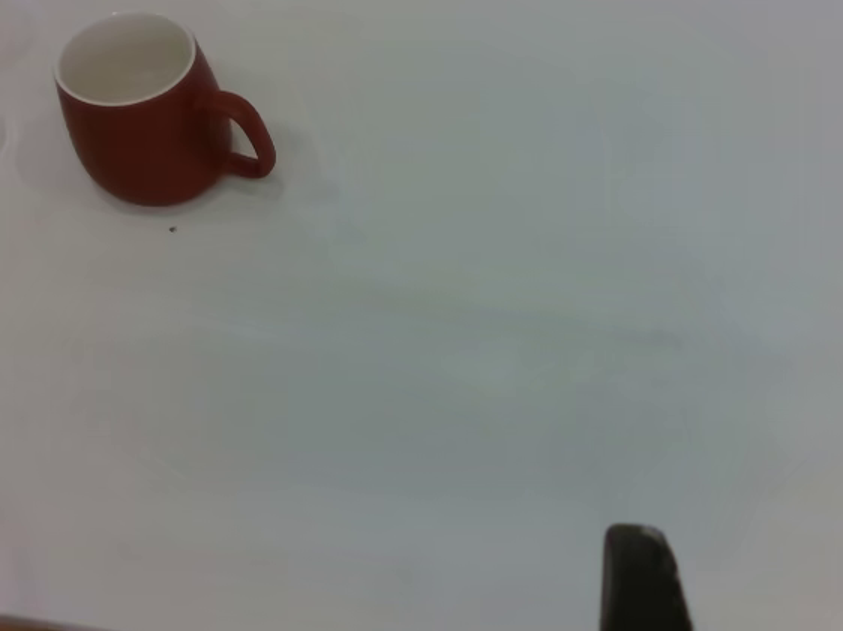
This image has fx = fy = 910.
What gripper opening do I need for the red cup at <143, 107>? Reply in plain English.
Answer:
Measured across, the red cup at <143, 107> comes to 8.9 cm.
